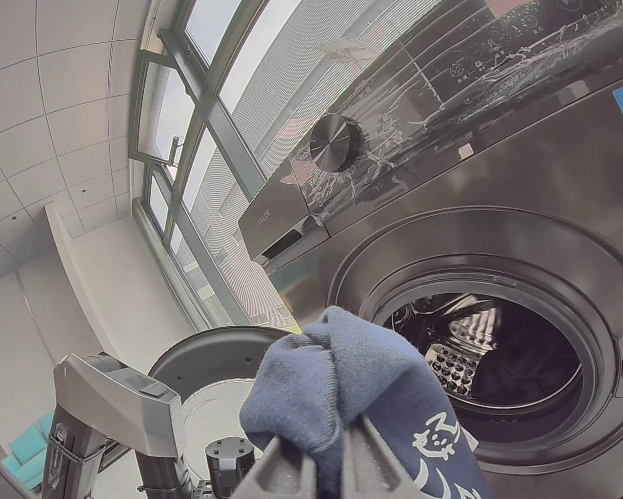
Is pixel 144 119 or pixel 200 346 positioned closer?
pixel 200 346

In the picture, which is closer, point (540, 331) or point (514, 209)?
point (514, 209)

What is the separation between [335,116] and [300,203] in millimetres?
118

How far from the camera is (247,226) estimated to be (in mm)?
434

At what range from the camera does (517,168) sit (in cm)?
14.5

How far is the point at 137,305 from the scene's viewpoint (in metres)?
3.084

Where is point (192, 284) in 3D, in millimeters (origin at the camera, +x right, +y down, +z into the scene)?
(-1824, 512, 3545)

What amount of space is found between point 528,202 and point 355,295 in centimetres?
23.5

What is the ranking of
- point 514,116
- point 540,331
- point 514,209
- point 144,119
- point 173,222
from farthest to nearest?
point 173,222 → point 144,119 → point 540,331 → point 514,209 → point 514,116

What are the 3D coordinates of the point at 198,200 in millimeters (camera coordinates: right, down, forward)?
(-1123, -504, 2334)

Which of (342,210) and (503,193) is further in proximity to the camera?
(342,210)

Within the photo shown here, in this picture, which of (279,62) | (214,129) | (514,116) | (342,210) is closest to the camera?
(514,116)

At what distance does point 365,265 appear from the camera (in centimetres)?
29.6

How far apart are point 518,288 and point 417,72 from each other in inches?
8.06

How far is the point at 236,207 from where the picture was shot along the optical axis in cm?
189.5

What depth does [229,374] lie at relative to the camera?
355 millimetres

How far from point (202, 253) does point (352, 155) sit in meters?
2.715

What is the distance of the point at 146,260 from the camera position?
11.306 feet

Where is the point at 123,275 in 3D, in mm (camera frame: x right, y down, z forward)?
(-2810, 344, 3131)

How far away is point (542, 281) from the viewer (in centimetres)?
16.2

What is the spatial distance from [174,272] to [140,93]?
2570 millimetres

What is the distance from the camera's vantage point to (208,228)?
245.6 cm

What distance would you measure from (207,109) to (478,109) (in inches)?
70.18
